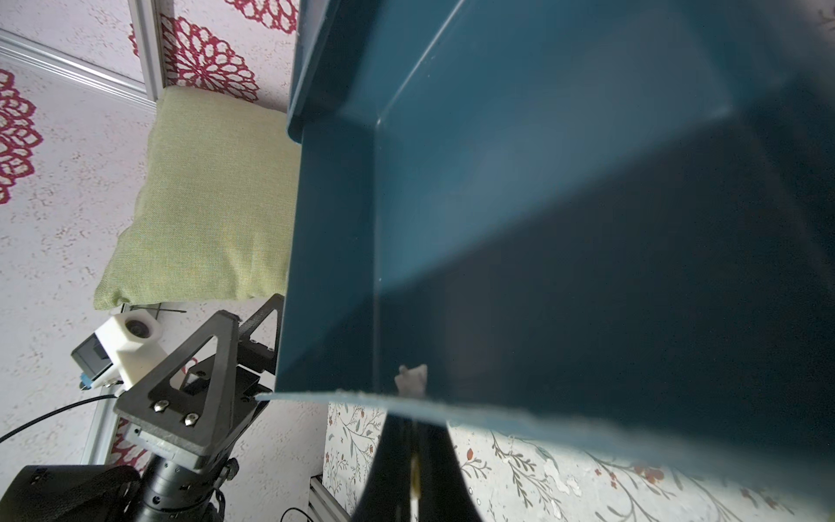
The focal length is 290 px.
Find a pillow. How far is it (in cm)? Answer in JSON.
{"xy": [204, 245], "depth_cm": 47.6}
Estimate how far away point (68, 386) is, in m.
0.487
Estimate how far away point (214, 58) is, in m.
0.563
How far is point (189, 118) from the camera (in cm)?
52.8
